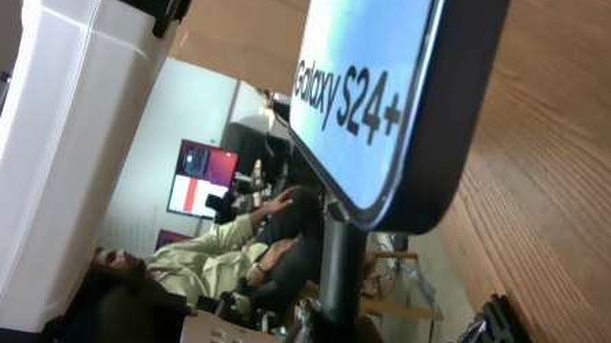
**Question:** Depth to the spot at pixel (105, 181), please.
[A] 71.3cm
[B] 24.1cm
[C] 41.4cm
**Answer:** [B]

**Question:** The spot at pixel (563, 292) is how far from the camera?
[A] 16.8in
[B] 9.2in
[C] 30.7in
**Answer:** [A]

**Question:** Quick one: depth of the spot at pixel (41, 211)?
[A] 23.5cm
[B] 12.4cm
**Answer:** [A]

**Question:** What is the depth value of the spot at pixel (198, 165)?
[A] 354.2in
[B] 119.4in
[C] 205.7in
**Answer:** [B]

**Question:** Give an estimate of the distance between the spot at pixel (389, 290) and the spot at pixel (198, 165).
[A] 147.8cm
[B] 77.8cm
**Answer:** [A]

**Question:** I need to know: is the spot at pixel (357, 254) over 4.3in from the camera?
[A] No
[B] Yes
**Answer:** [A]

